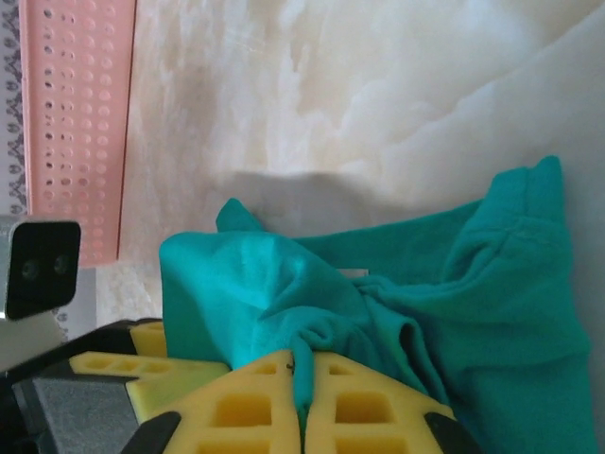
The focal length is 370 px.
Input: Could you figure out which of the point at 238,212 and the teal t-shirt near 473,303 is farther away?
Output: As for the point at 238,212 and the teal t-shirt near 473,303, the farther away is the point at 238,212.
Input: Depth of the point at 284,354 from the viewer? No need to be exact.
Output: The z-distance from the camera to the point at 284,354 is 9 cm.
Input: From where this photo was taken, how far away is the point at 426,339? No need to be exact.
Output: The camera's distance to the point at 426,339 comes out to 9 cm.
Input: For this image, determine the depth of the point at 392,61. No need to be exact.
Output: As far as I can tell, the point at 392,61 is 11 cm from the camera.
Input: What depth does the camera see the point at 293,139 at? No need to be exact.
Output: The range from the camera to the point at 293,139 is 16 cm.
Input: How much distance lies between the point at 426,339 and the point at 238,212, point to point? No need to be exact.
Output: From the point at 426,339 to the point at 238,212 it is 11 cm.
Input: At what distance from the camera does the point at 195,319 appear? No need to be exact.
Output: Looking through the camera, the point at 195,319 is about 15 cm away.
